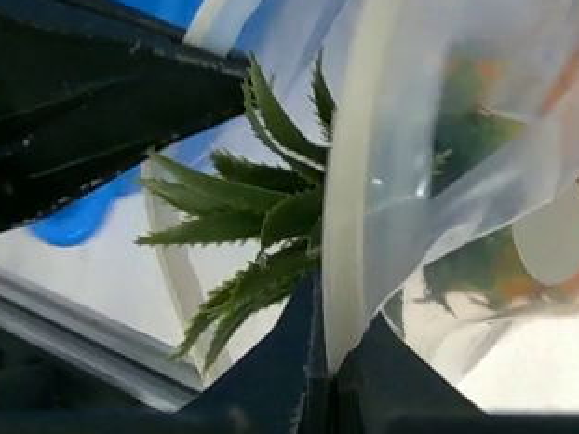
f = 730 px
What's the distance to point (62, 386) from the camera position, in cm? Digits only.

61.3

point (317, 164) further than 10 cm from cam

Yes

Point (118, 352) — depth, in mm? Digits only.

584

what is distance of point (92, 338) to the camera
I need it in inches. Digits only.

23.6

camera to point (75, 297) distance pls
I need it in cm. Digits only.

60.5

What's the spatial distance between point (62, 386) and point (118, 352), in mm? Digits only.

67

